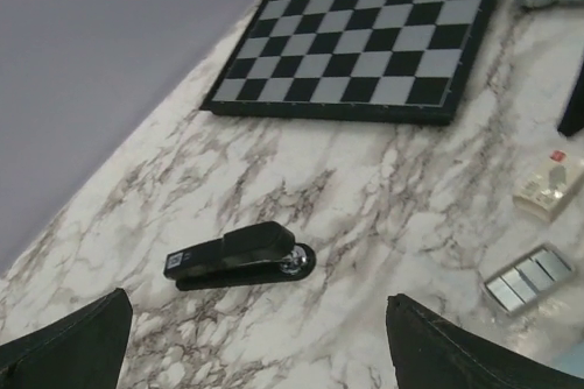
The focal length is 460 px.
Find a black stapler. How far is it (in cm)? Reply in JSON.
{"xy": [261, 254], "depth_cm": 39.5}
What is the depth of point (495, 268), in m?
0.35
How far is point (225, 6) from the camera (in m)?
0.66
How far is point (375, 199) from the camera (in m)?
0.43
